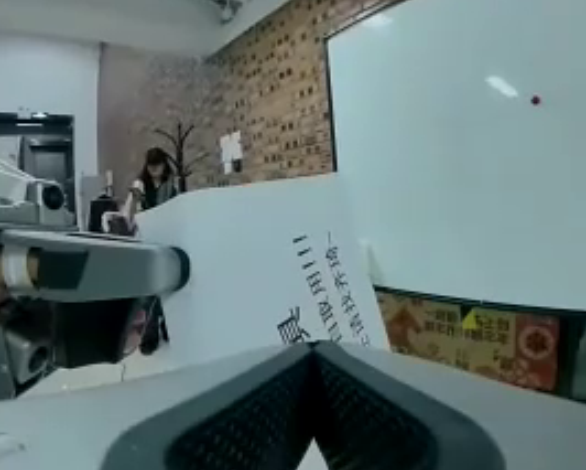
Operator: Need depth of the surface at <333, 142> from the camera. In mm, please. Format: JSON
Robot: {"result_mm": 961}
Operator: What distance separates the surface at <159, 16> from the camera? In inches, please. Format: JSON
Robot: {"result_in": 77.7}
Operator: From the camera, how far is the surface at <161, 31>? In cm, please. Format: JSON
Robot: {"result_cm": 202.7}
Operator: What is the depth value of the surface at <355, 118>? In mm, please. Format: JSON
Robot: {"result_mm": 883}
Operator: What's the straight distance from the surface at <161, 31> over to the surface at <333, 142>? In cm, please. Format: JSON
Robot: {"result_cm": 189.2}
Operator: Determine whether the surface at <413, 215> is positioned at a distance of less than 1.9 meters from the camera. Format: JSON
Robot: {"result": true}
